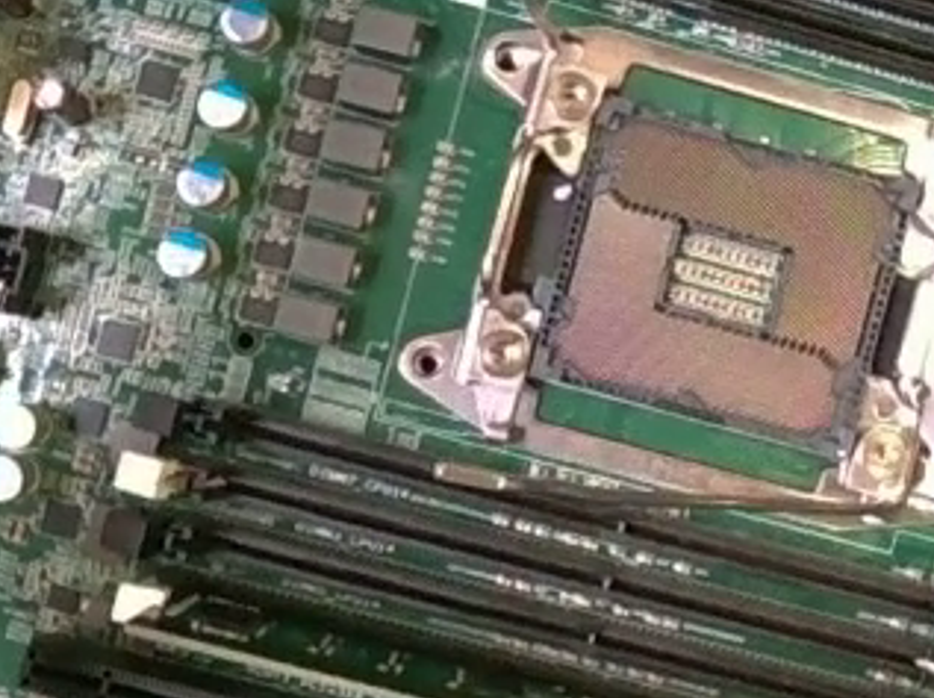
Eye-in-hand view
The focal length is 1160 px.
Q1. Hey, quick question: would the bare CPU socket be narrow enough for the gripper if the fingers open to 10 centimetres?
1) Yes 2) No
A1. 1

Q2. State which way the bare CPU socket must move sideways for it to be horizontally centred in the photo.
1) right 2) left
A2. 2

